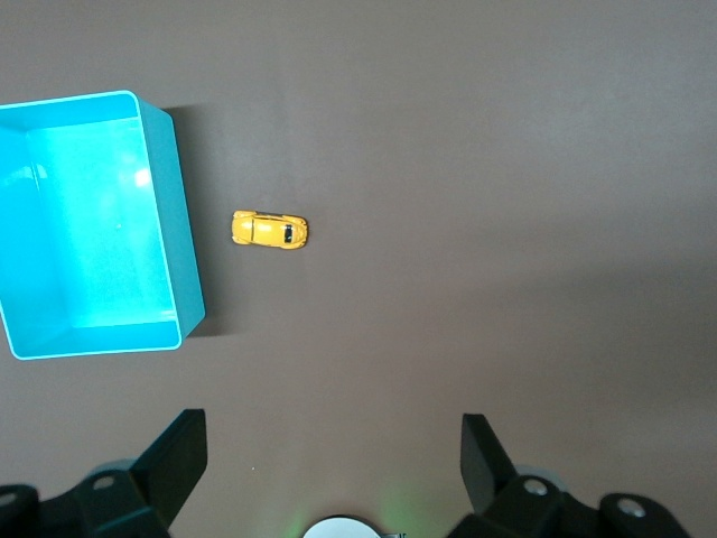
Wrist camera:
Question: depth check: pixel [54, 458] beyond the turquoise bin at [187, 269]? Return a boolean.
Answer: true

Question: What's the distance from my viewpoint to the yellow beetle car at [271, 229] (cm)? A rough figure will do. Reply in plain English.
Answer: The depth is 60 cm.

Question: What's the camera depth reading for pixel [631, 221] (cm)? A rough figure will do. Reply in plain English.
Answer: Estimated at 59 cm.

